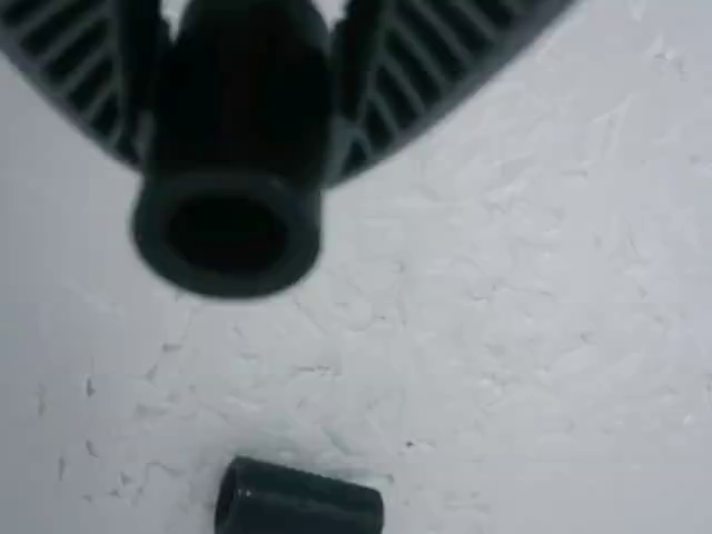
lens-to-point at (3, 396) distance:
0.27 meters
